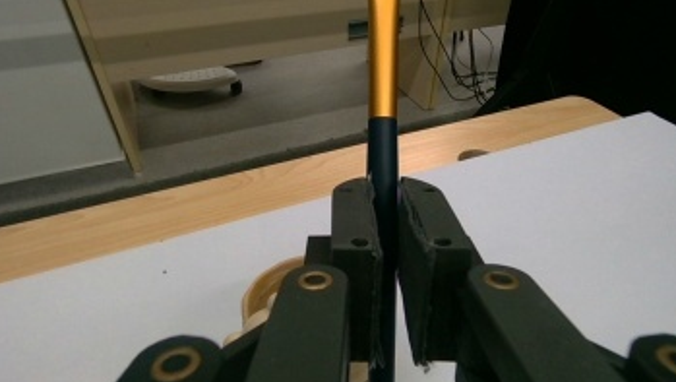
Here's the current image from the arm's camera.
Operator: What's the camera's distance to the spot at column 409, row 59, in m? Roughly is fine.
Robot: The depth is 1.73m.
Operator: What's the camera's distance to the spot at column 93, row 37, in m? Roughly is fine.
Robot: The depth is 1.15m.
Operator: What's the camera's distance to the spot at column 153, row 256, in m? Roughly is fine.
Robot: The depth is 0.34m.
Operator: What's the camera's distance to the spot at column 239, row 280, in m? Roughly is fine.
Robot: The depth is 0.33m.
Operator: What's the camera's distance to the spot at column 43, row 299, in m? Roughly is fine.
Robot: The depth is 0.31m.
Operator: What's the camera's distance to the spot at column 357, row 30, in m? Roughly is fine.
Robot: The depth is 1.43m.
